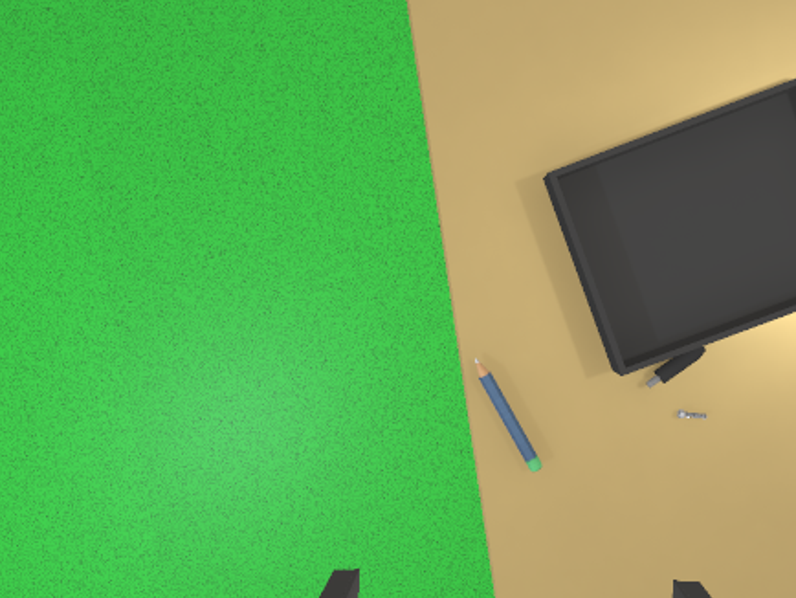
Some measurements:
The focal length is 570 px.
vertical end effector jog to the plug at pixel <675, 365> in wrist frame: Up: 1.3 inches.
the plug at pixel <675, 365> forward separation from fingertips along the approach axis: 11.0 inches.
the tray at pixel <719, 222> horizontal side vs hand: Right.
in-plane offset from the gripper axis to pixel <529, 140>: Right: 1.1 inches, up: 8.2 inches.
forward distance from the gripper tips along the approach axis to the pencil at pixel <508, 417>: 11.0 inches.
